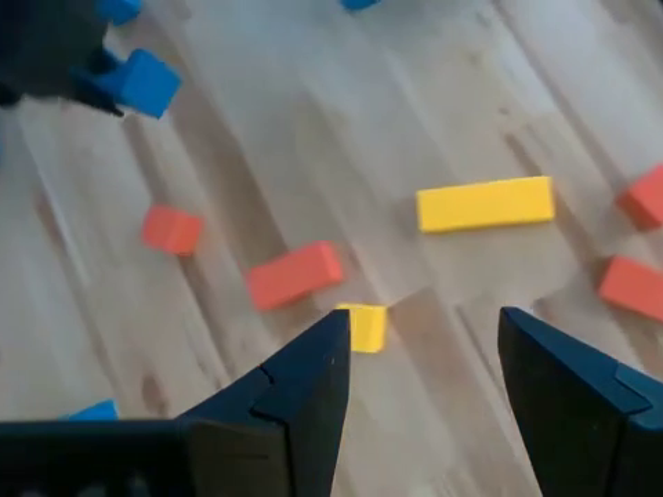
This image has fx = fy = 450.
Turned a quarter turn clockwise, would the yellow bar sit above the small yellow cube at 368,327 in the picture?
no
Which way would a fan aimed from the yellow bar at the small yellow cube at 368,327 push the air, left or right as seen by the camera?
left
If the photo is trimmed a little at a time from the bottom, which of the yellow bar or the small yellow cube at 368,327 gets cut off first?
the small yellow cube
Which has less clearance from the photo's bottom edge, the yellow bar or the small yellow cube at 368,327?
the small yellow cube
